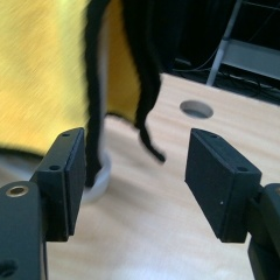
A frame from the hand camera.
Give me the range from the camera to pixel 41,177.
The depth of pixel 41,177 is 71 mm.

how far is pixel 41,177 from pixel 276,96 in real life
Going straight from pixel 276,96 to pixel 41,177 covers 1988 mm.

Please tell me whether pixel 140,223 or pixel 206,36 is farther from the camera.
Between pixel 206,36 and pixel 140,223, the one that lies farther from the camera is pixel 206,36.

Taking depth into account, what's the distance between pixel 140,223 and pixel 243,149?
From pixel 140,223 to pixel 243,149 it is 173 mm.

